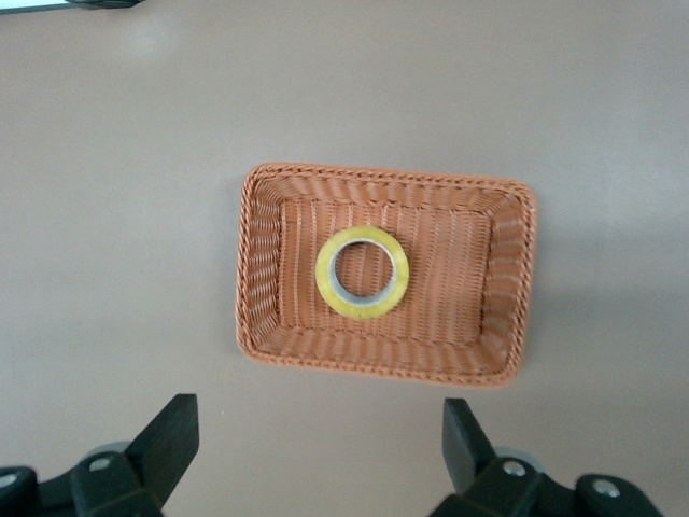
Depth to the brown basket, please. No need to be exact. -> 53 centimetres.
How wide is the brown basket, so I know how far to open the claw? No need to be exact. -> 24 centimetres.
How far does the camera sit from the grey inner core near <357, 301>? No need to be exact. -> 53 centimetres.
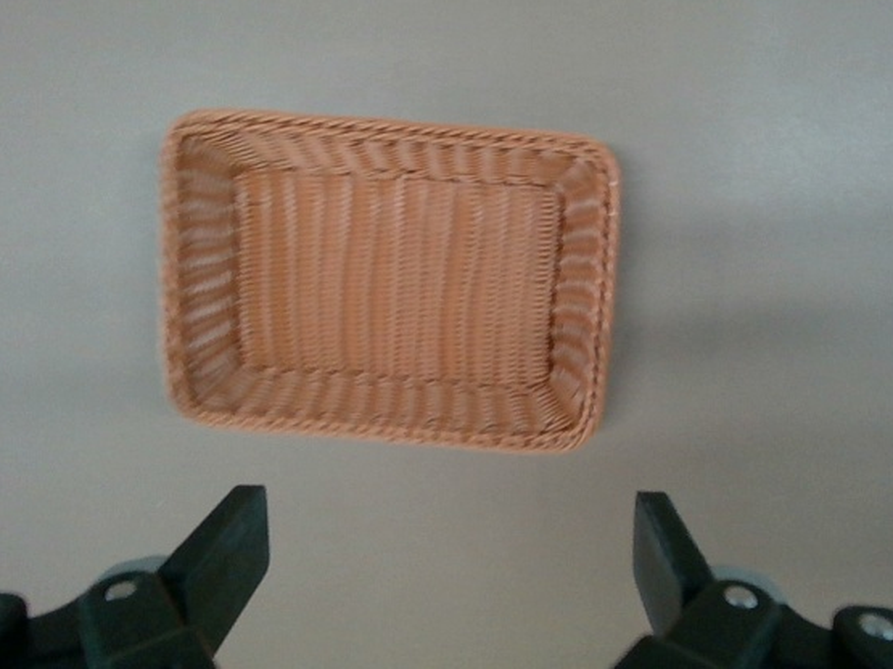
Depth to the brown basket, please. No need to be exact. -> 53 centimetres.
